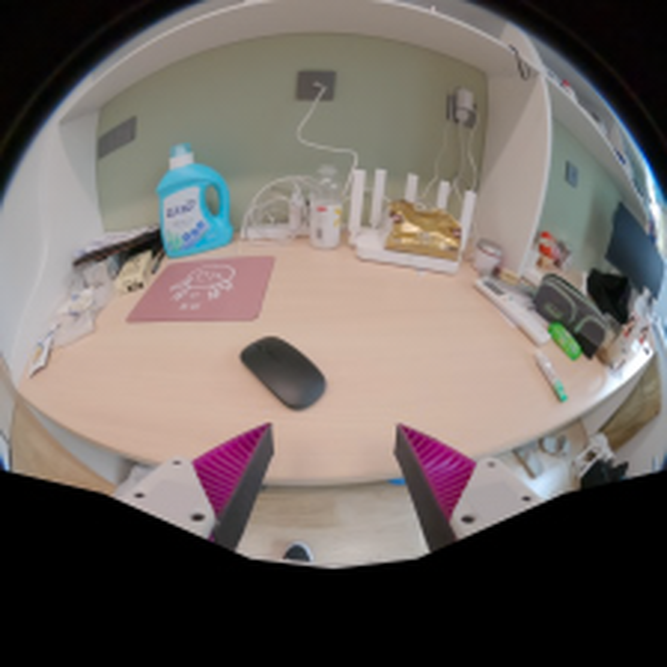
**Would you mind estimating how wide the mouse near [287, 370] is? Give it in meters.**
I'd say 0.050 m.

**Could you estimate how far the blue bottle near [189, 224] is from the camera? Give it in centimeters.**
48.5 cm, roughly.

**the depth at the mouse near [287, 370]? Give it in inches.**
Estimated at 11.0 in.

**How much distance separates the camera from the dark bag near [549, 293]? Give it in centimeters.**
38.2 cm, roughly.

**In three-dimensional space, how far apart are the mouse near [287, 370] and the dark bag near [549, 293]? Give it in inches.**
Straight line: 20.0 in.

